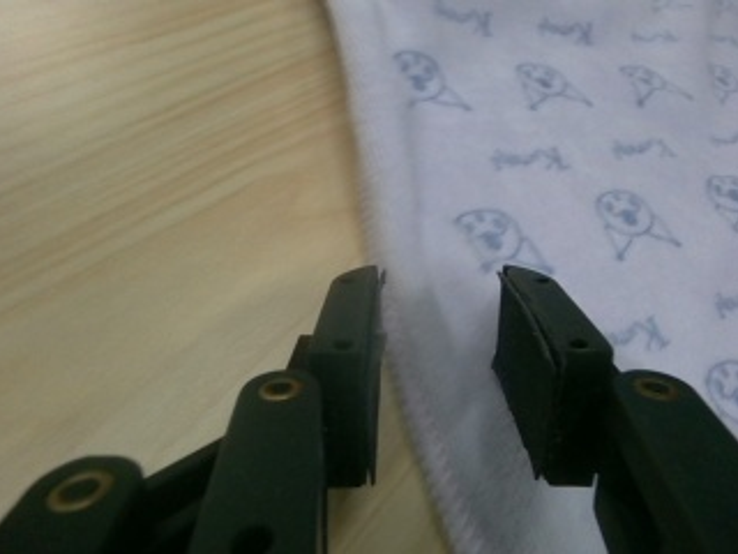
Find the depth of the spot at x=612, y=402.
6.8 cm

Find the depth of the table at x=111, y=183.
12.0 cm

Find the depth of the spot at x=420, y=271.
10.7 cm

